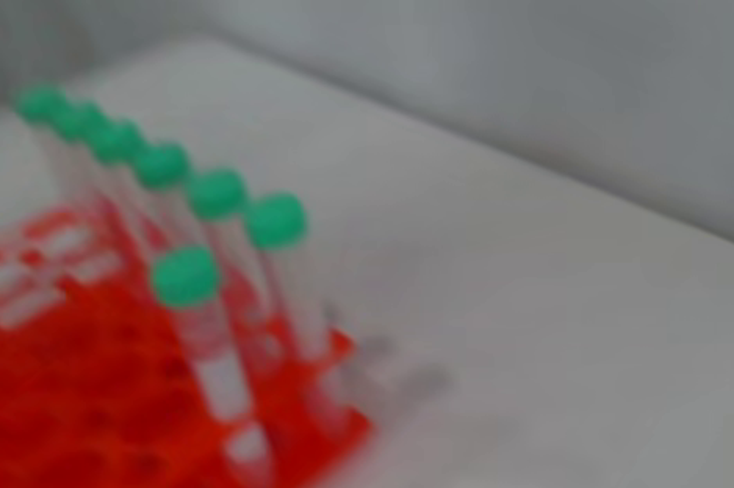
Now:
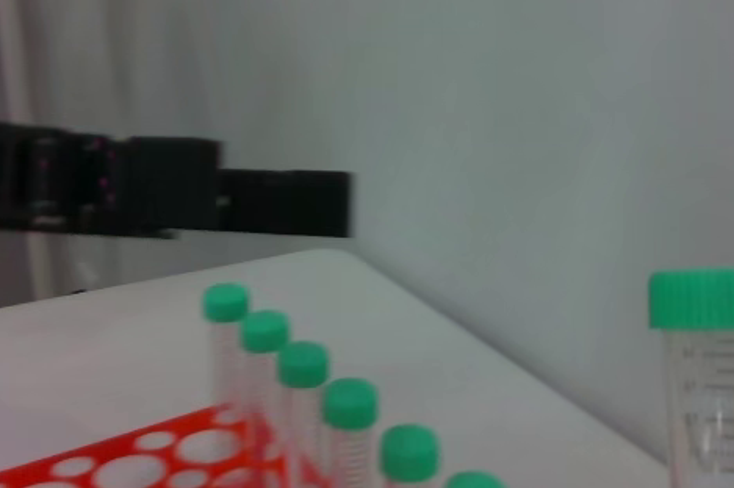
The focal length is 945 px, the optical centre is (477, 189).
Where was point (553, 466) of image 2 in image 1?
[416, 185]
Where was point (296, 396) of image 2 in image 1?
[115, 172]
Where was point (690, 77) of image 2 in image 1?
out of view
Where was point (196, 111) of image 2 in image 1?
out of view
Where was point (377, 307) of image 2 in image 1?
[236, 80]
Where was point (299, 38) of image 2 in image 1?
out of view
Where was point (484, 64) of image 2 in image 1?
out of view
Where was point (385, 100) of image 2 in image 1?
out of view
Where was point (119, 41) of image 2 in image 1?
out of view
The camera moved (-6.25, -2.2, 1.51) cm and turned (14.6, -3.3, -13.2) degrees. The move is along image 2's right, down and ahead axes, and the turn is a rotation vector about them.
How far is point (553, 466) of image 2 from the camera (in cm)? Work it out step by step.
Same point in image 1: (416, 185)
Lens distortion: small
With the camera's turn undone = (416, 185) rotated by (-14.6, 3.3, 13.2) degrees = (444, 420)
Parallax in x = 444 - 553 = -109 px
Pixels from centre = 444 - 477 = -33 px
Depth = (focal length * move right - pixels from centre * move ahead) / parallax = (945 * (-6.25) - (-33) * 1.51) / (-109) = (-5906.25 - (-49.83)) / (-109) = -5856.42 / (-109) = 53.7 cm
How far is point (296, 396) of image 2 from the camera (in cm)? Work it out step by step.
Same point in image 1: (115, 172)
Lens distortion: small
With the camera's turn undone = (115, 172) rotated by (-14.6, 3.3, 13.2) degrees = (156, 336)
Parallax in x = 156 - 296 = -140 px
Pixels from centre = 156 - 477 = -321 px
Depth = (focal length * move right - pixels from centre * move ahead) / parallax = (945 * (-6.25) - (-321) * 1.51) / (-140) = (-5906.25 - (-484.71)) / (-140) = -5421.54 / (-140) = 38.7 cm
